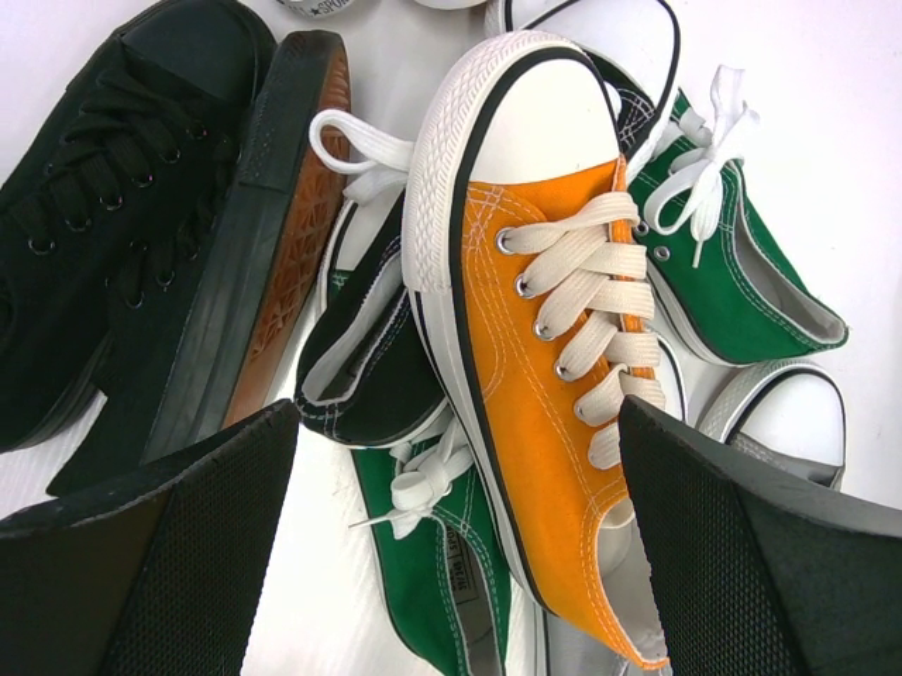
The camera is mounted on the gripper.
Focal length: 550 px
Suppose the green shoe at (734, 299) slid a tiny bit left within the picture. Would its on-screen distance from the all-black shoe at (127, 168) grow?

no

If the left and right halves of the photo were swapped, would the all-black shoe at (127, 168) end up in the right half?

yes

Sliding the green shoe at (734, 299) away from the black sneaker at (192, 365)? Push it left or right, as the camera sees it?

right

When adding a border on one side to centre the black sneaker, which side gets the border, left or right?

left

